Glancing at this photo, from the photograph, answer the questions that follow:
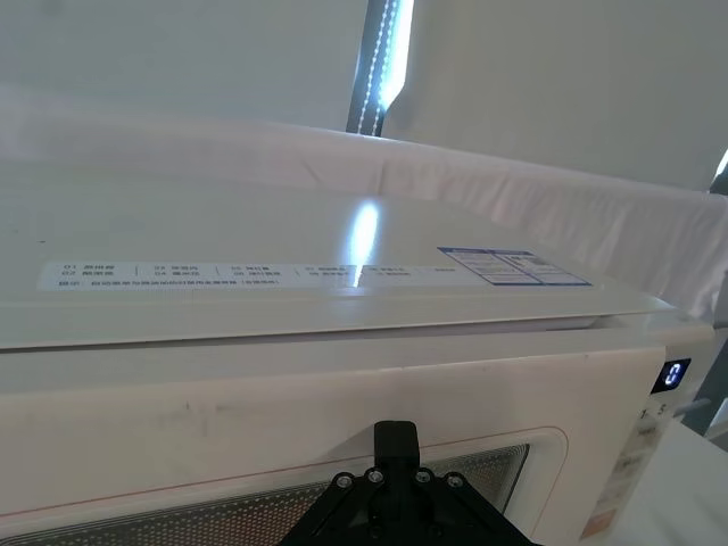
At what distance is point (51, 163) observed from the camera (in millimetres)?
371

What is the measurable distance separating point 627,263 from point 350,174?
0.638 m

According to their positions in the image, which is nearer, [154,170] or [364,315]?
[364,315]

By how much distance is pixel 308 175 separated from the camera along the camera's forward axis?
0.490 metres

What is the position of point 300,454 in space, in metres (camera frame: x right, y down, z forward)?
(-0.026, 0.069, 0.171)

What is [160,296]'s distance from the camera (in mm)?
183

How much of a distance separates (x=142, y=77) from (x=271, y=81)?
0.173m

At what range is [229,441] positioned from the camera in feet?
0.529

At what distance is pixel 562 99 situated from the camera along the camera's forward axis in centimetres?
93.2

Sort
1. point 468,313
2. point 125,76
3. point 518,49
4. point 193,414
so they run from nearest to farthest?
point 193,414 → point 468,313 → point 125,76 → point 518,49

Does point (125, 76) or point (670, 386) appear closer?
point (670, 386)

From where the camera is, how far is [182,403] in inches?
6.00

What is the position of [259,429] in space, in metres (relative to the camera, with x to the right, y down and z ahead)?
(-0.039, 0.057, 0.163)

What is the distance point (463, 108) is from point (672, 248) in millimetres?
537

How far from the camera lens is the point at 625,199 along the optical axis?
31.52 inches

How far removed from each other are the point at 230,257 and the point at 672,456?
2.071 ft

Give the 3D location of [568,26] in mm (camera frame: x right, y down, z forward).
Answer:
(388, -479, 867)

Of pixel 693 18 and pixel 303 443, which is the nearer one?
pixel 303 443

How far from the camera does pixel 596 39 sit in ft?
3.014

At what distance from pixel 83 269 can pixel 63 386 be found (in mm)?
65

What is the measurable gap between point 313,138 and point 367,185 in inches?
3.41

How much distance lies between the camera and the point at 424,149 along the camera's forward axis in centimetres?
56.8

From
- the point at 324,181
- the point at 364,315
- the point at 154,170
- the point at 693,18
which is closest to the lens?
the point at 364,315
